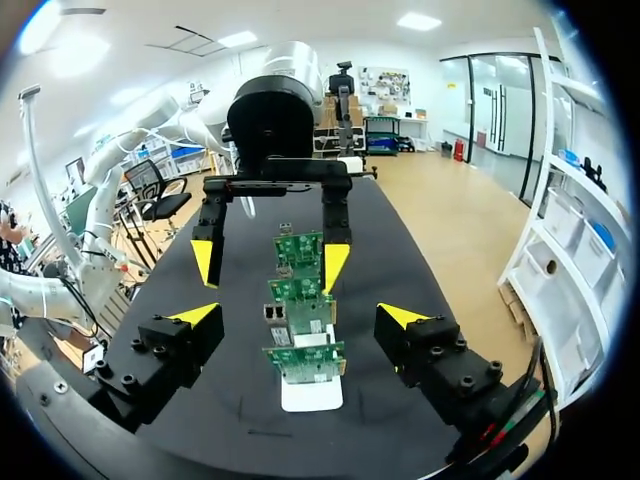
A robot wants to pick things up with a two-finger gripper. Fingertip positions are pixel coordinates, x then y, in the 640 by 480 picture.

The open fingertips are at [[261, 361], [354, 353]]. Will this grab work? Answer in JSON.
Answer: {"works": true}

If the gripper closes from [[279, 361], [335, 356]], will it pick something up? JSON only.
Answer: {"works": false, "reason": "too_narrow"}

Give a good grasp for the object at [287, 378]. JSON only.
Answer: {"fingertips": [[263, 361], [352, 354]]}

